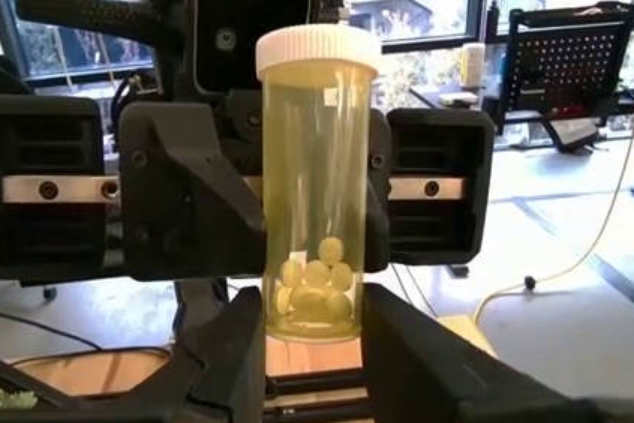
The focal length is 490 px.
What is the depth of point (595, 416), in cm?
3.8
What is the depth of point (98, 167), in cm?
16.1
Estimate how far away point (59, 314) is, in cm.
235.3
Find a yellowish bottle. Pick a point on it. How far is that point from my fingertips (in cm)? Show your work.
Where the fingertips would meet: pixel (315, 304), depth ≈ 10.9 cm
Yellowish bottle: pixel (317, 59), depth ≈ 9.8 cm
Forward = object depth - fingertip depth = 9.8 - 10.9 = -1.1 cm
Right of the fingertips ≈ -0.1 cm
Down from the fingertips ≈ -5.1 cm
Distance = sqrt(forward^2 + right^2 + down^2) = sqrt((-1.1)^2 + (-0.1)^2 + (-5.1)^2) = 5.2 cm
